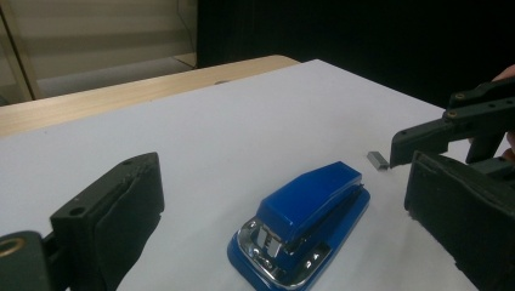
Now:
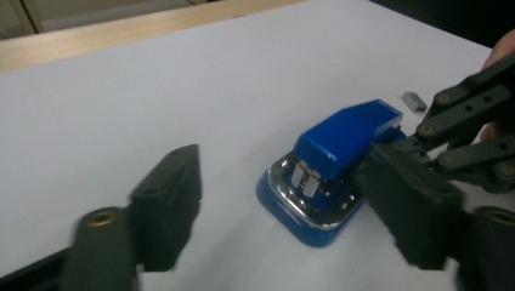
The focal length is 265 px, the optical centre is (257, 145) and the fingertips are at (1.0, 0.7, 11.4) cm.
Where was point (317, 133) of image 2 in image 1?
[276, 199]
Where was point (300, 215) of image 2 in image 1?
[268, 276]
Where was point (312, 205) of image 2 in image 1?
[278, 265]
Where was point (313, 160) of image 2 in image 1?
[273, 224]
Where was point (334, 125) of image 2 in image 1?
[293, 190]
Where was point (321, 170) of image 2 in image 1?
[280, 233]
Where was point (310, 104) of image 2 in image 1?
[281, 166]
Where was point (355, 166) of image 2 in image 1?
[317, 226]
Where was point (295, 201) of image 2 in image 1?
[262, 261]
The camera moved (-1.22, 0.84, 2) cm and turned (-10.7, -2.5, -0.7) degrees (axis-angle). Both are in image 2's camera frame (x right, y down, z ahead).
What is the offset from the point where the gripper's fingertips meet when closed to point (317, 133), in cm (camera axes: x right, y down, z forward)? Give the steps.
In image 1: (276, 199)
Lens distortion: small
Corrected for the turn = (276, 199) rotated by (10.7, 2.5, 0.7) degrees = (287, 149)
Disparity in x = 287 − 317 = -30 px
Pixels from centre = 287 − 257 = 30 px
Depth = (focal length × move right − pixels from centre × move ahead) ÷ disparity = (265 × (-1.22) − 30 × 2) ÷ (-30) = (-323.3 − 60) ÷ (-30) = -383.3 ÷ (-30) = 12.8 cm
Right of the camera = (x − centre x) × depth ÷ focal length = (317 − 257) × 12.8 ÷ 265 = 2.9 cm
Down from the camera = (y − centre y) × depth ÷ focal length = (133 − 145) × 12.8 ÷ 265 = -0.6 cm
Offset = (right, down, depth) − fingertips = (2.9, -0.6, 12.8) − (1.0, 0.7, 11.4) = (1.9, -1.3, 1.4) cm
Would the fingertips close on that exact spot? no
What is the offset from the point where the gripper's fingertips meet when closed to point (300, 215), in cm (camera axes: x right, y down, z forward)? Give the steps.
In image 1: (268, 276)
Lens distortion: small
Corrected for the turn = (268, 276) rotated by (10.7, 2.5, 0.7) degrees = (277, 219)
Disparity in x = 277 − 300 = -23 px
Pixels from centre = 277 − 257 = 20 px
Depth = (focal length × move right − pixels from centre × move ahead) ÷ disparity = (265 × (-1.22) − 20 × 2) ÷ (-23) = (-323.3 − 40) ÷ (-23) = -363.3 ÷ (-23) = 15.8 cm
Right of the camera = (x − centre x) × depth ÷ focal length = (300 − 257) × 15.8 ÷ 265 = 2.6 cm
Down from the camera = (y − centre y) × depth ÷ focal length = (215 − 145) × 15.8 ÷ 265 = 4.2 cm
Offset = (right, down, depth) − fingertips = (2.6, 4.2, 15.8) − (1.0, 0.7, 11.4) = (1.6, 3.5, 4.4) cm
Would the fingertips close on that exact spot? no
